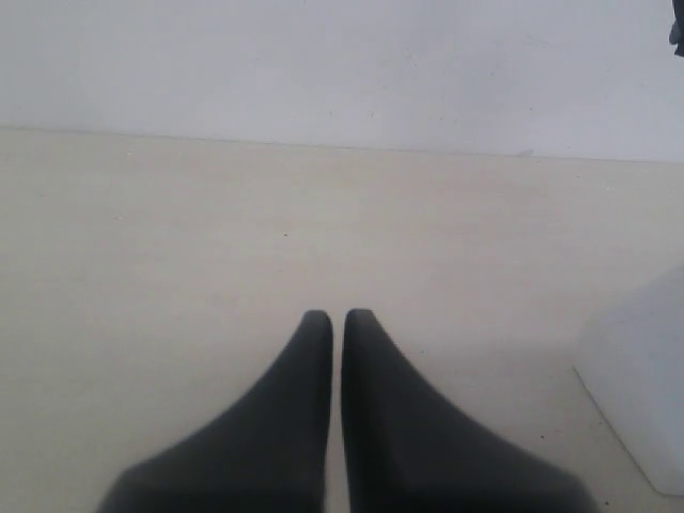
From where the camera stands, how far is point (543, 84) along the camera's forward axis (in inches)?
26.87

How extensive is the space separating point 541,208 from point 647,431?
0.34m

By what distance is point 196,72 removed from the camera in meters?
0.65

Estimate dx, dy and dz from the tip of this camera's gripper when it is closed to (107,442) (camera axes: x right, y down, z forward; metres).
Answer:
(-0.137, 0.091, 0.191)

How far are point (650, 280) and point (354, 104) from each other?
394mm

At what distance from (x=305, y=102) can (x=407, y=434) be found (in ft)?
2.13

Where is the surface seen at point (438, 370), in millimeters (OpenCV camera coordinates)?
(71, 99, 378)

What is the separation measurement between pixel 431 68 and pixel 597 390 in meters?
0.44

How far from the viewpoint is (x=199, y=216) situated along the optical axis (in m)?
0.54

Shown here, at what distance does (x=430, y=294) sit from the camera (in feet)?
1.49

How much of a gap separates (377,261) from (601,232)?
0.856ft

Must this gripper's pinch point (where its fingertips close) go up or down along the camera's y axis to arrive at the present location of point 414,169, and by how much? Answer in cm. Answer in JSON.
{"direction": "up", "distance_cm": 11.4}

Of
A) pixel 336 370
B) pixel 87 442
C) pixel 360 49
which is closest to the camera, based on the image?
pixel 336 370

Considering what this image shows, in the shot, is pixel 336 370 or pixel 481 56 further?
pixel 481 56

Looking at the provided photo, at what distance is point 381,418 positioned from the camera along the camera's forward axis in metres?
0.07

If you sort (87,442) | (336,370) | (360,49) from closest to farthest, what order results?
(336,370) < (87,442) < (360,49)

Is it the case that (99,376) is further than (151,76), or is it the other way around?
(151,76)

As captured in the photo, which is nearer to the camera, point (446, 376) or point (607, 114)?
point (446, 376)

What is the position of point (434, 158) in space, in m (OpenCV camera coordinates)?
(0.129, -0.101, 0.718)

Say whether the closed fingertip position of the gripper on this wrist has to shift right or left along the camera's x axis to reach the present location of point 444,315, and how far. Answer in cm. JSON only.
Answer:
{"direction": "right", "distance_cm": 8.3}

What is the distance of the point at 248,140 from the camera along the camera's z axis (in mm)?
713

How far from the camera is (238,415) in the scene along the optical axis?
0.07m

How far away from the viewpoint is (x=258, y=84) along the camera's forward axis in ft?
2.19

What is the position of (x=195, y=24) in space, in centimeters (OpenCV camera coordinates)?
(-16.9, -24.4, 61.9)

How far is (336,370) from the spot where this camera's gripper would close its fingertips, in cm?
1.1

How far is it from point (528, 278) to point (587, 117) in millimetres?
338

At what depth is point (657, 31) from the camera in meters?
0.65
